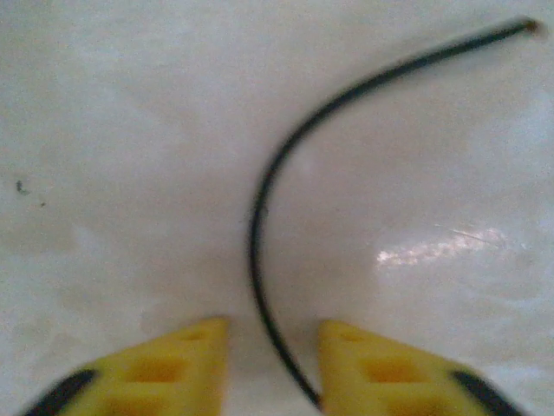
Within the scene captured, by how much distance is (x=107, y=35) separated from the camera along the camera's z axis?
7.2 centimetres

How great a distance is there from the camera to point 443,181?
0.08 m

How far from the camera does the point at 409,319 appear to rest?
91mm

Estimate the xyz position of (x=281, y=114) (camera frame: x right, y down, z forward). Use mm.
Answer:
(1, -21, 78)

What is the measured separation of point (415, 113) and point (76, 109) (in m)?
0.08

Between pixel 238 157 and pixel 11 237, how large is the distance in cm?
6.0

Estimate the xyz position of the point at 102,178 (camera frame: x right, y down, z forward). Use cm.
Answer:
(-4.1, -0.7, 8.0)

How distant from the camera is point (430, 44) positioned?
0.07m

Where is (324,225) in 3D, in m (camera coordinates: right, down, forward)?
(0.012, 0.004, 0.084)

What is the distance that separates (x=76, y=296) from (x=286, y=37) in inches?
3.20

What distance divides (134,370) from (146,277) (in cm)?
2.5

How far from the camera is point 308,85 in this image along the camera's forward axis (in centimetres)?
7.6

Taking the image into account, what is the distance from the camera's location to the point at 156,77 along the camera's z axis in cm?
7.5

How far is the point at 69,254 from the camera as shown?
84mm

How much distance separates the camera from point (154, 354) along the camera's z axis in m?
0.07

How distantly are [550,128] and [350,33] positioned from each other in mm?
52

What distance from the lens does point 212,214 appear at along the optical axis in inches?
3.25

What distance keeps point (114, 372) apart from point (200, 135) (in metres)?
0.05
